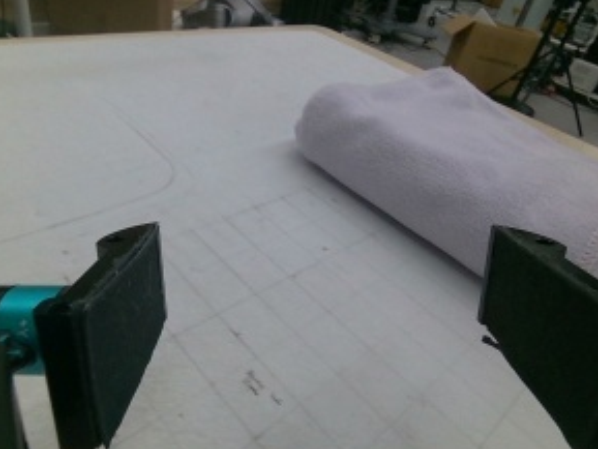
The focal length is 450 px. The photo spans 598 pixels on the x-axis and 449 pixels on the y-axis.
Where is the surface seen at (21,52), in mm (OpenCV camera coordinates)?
(-212, -131, 333)

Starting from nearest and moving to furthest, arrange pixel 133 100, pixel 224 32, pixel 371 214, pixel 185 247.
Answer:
pixel 185 247 < pixel 371 214 < pixel 133 100 < pixel 224 32

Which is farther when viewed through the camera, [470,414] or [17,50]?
[17,50]

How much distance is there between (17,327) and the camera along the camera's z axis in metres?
0.070

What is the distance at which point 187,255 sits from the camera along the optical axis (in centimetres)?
19.6

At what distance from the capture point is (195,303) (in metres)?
0.176

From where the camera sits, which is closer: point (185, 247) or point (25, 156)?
point (185, 247)

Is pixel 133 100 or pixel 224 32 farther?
pixel 224 32

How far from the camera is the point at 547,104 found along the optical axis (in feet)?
9.015

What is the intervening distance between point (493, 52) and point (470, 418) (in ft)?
9.115

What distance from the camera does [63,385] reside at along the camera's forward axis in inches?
2.56

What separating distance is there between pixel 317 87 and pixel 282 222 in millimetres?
209

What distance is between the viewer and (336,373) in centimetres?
16.4

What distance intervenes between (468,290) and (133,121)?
221 mm

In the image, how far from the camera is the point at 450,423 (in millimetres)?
158

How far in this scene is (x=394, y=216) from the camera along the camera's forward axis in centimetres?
24.5

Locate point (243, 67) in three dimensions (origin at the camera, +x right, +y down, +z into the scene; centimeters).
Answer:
(-5.0, -14.1, 40.2)

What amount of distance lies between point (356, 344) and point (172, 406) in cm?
7.4

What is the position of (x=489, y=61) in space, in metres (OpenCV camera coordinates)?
(1.065, -0.917, 2.568)

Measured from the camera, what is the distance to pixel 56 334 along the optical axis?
63 millimetres

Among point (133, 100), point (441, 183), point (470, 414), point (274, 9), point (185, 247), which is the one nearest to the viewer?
point (470, 414)

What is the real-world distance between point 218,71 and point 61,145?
174 mm

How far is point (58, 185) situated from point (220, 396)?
5.45 inches
